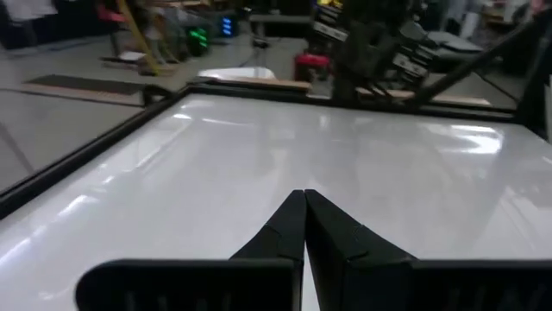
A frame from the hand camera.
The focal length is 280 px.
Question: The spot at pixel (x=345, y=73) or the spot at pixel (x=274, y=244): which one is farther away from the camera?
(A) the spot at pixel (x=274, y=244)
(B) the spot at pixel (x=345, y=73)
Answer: B

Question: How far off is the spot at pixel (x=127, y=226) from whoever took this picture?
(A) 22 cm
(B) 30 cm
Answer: B

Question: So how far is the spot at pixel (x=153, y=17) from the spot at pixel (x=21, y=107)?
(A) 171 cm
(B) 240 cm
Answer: B

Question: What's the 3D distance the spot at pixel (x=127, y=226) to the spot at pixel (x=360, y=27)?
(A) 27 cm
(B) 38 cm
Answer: B

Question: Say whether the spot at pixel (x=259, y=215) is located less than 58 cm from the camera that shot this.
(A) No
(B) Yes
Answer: B

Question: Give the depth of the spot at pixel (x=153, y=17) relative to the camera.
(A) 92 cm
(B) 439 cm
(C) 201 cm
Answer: B

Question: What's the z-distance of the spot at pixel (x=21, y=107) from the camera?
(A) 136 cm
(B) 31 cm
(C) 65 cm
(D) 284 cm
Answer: D

